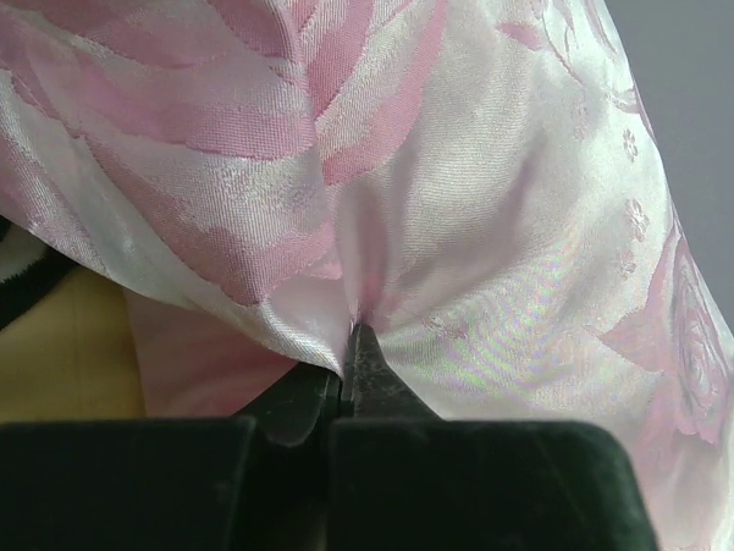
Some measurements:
nearer to lens (the spot at pixel (418, 403) / the spot at pixel (205, 54))	the spot at pixel (418, 403)
depth reading for the spot at pixel (701, 73)	0.564 m
camera proximity the spot at pixel (464, 235) vs the spot at pixel (305, 512)	the spot at pixel (305, 512)
the spot at pixel (357, 109) camera distance	0.155 m
depth at the spot at pixel (645, 83)	0.602 m
